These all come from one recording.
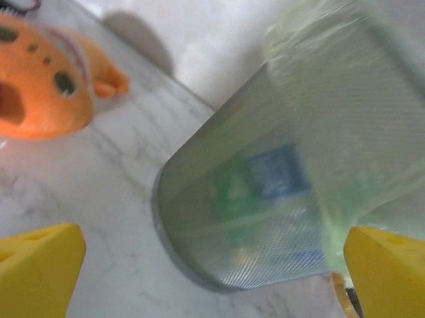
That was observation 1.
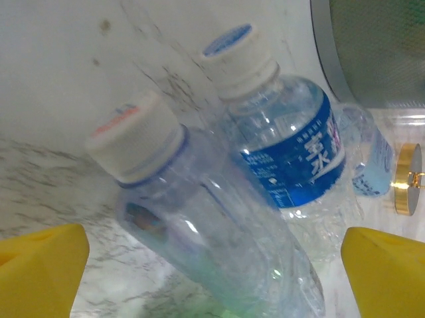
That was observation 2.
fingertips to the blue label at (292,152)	5.3cm
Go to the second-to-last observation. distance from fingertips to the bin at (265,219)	13.9cm
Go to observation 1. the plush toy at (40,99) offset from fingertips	left by 14.3cm, up by 1.1cm and forward by 13.4cm
